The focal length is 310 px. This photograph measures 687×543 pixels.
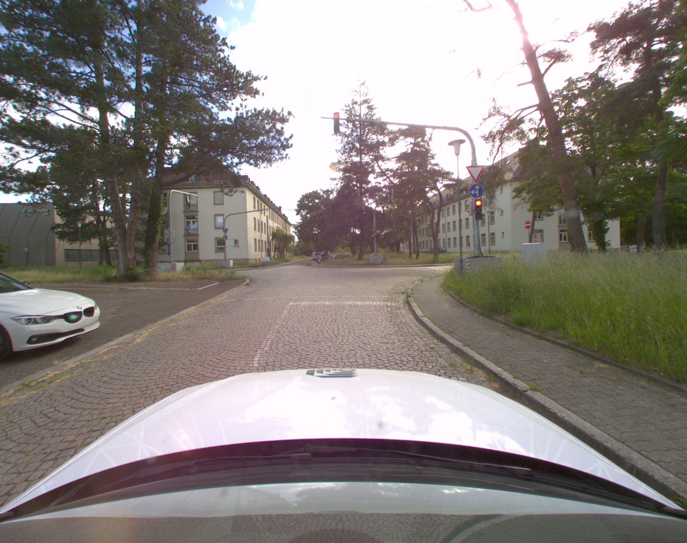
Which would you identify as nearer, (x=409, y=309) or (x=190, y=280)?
(x=409, y=309)

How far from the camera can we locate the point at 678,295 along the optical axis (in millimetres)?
3924

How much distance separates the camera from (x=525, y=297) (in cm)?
655

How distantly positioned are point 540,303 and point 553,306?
18 cm

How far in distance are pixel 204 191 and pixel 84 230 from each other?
51.1 feet

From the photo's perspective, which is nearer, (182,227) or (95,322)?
(95,322)

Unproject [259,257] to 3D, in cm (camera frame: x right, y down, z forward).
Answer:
(-1475, -236, 5219)

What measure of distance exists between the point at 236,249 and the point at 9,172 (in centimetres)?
3344

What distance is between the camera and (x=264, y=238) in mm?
57525

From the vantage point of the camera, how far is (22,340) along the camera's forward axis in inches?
178

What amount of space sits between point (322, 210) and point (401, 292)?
139ft

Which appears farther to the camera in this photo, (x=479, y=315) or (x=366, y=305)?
(x=366, y=305)

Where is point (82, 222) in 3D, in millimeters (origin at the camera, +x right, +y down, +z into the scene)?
(-32906, -6099, 36386)

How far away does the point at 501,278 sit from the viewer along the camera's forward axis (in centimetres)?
737

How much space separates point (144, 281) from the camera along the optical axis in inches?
664

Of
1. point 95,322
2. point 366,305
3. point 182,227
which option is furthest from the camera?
point 182,227

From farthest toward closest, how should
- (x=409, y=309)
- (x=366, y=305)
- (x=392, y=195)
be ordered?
(x=392, y=195) > (x=366, y=305) > (x=409, y=309)

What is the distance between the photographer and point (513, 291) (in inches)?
277

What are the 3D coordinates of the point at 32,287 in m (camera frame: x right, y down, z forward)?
(-6.21, 0.32, 5.79)

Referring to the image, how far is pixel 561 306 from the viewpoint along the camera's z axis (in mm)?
5076

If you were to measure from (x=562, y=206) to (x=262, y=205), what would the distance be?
5002cm

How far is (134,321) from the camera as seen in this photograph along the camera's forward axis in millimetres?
7341

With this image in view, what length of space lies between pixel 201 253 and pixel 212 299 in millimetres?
37393
